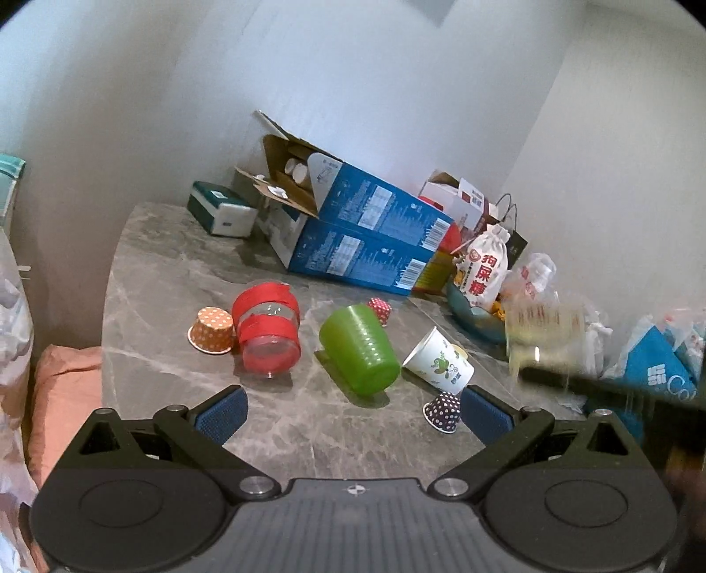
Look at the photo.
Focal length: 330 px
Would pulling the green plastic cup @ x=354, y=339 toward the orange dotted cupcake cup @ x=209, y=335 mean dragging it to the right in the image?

no

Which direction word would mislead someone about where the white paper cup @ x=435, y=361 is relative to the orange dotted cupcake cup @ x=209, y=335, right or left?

left

